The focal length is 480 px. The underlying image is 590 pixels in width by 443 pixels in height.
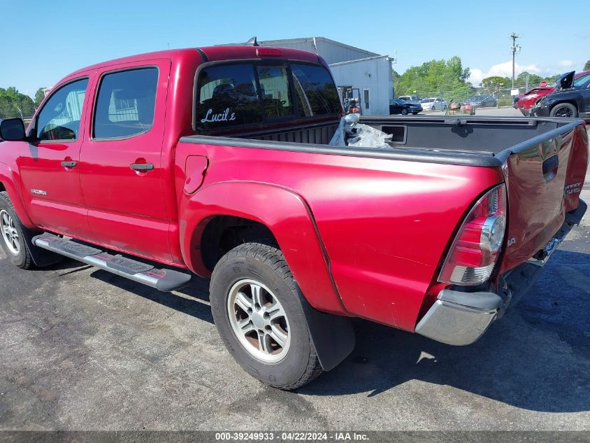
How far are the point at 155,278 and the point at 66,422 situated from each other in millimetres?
1037

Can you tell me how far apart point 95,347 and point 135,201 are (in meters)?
1.15

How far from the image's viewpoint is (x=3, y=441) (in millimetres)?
2632

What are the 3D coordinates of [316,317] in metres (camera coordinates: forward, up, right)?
(2.62, -0.52, 0.12)

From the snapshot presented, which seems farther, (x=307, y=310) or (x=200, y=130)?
(x=200, y=130)

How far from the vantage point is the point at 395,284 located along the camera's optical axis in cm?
222

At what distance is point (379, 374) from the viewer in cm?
304

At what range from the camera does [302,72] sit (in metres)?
4.20

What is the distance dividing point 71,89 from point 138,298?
1.95 metres

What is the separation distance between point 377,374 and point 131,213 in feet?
6.81

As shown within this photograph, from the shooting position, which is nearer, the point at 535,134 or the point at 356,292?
the point at 356,292

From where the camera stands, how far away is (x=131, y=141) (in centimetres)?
341

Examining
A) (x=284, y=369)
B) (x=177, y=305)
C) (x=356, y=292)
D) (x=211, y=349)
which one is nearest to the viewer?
(x=356, y=292)

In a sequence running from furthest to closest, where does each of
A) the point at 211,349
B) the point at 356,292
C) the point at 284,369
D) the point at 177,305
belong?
the point at 177,305 → the point at 211,349 → the point at 284,369 → the point at 356,292

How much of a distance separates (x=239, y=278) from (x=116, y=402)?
106 centimetres

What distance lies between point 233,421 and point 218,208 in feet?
3.94

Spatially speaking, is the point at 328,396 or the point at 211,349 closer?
the point at 328,396

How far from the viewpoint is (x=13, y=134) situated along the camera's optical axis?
169 inches

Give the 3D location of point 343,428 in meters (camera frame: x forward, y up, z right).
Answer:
(2.56, -1.11, 0.26)

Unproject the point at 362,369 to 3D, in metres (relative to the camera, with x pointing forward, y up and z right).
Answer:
(3.11, -0.96, 0.44)

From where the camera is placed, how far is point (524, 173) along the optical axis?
7.51 feet

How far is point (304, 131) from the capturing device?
13.7 ft

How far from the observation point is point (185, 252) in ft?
10.5
